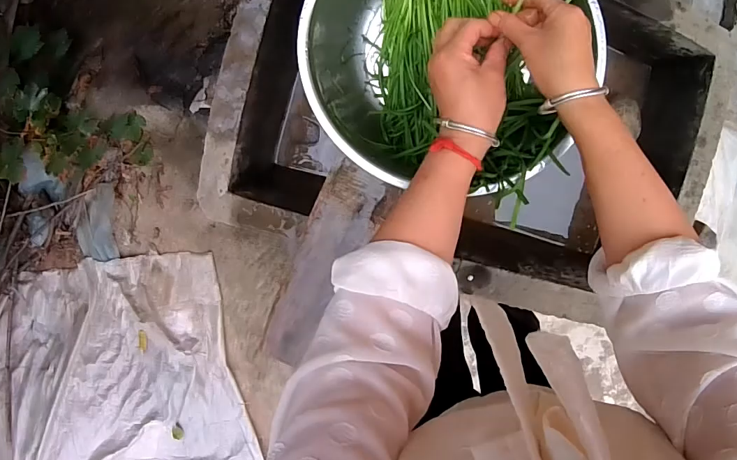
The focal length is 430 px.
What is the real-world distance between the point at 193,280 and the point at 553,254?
3.658 feet

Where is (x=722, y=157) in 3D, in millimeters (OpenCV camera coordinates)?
(967, -195, 874)

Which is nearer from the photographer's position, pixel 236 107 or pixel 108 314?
pixel 236 107

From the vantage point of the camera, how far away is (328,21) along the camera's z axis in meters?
0.45

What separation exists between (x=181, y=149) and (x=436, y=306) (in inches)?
44.93

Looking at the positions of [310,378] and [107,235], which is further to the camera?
[107,235]

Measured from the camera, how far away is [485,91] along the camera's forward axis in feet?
1.14

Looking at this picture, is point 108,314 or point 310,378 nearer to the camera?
point 310,378

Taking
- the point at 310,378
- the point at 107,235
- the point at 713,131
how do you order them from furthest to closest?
the point at 107,235, the point at 713,131, the point at 310,378

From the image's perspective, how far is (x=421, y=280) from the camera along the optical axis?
332mm

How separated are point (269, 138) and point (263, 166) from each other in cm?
5.1

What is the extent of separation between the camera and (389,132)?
0.53 meters

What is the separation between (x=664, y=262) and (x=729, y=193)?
105.9cm

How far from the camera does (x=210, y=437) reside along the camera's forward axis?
1.39 m

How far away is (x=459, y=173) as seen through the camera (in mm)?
358

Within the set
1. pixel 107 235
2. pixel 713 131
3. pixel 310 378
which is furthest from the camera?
pixel 107 235

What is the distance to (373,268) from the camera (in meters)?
0.34

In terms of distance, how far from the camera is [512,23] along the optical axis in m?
0.33

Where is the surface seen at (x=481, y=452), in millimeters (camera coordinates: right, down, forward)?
(70, 148, 249)

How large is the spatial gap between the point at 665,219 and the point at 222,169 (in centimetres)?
58.0

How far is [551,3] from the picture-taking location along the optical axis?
30.6 cm

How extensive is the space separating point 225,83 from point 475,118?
0.41 meters

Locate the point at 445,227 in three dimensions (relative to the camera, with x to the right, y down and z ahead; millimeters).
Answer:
(63, -2, 350)
